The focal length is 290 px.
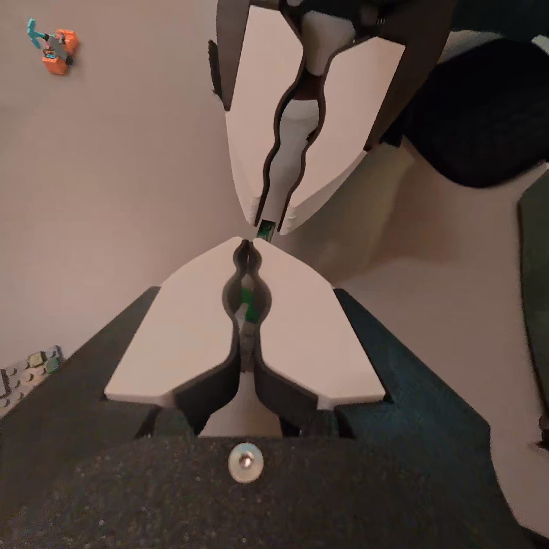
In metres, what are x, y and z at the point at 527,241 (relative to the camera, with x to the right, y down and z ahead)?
(0.203, -0.028, 0.255)

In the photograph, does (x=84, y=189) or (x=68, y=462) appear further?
(x=84, y=189)

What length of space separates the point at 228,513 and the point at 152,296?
6.1cm

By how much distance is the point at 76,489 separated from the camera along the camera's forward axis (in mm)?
44

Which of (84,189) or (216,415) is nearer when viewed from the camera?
(216,415)

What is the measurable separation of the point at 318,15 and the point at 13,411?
25.9 centimetres

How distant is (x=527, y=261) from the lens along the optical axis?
25.0cm

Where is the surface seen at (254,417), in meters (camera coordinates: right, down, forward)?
(-0.015, 0.094, 0.197)

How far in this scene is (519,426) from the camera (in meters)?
0.22

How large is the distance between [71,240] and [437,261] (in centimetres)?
28.8

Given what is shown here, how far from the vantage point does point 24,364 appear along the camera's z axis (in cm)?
17.7

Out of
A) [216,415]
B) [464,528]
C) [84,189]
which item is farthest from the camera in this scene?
[84,189]

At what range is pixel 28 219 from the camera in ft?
0.67

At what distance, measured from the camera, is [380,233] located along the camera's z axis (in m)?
0.25

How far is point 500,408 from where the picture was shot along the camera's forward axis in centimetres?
22.4

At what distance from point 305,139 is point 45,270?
0.777 feet

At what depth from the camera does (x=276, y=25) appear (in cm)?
11.6

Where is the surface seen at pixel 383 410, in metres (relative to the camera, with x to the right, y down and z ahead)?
(0.022, 0.028, 0.065)

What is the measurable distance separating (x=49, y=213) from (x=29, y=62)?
159 mm

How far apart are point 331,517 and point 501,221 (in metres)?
0.30

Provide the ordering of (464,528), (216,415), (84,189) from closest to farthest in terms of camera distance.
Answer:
(464,528), (216,415), (84,189)

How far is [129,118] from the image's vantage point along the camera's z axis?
240 mm
